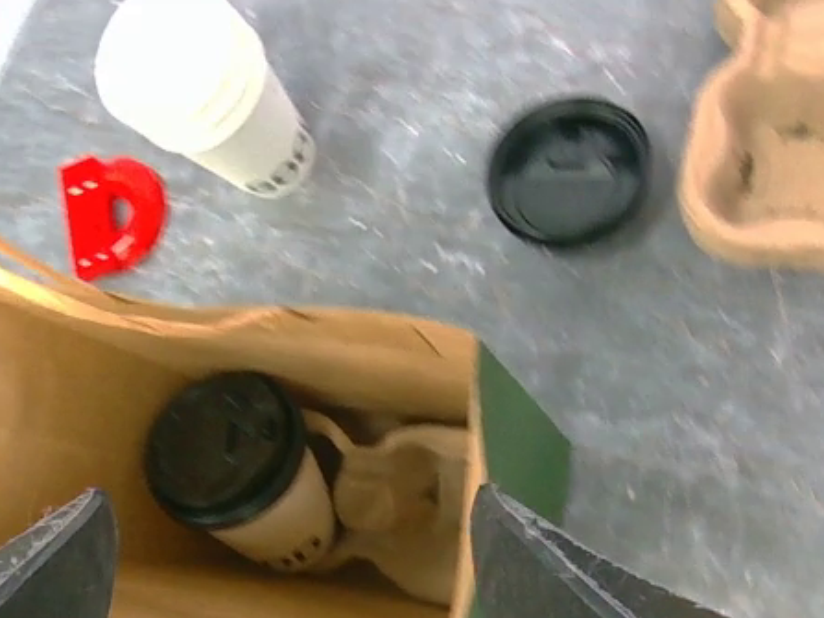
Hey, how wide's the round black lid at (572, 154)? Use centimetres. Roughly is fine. The span of the round black lid at (572, 154) from edge to edge is 9 centimetres.
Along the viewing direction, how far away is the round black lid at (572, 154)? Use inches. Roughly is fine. The round black lid at (572, 154) appears at a camera distance of 19 inches.
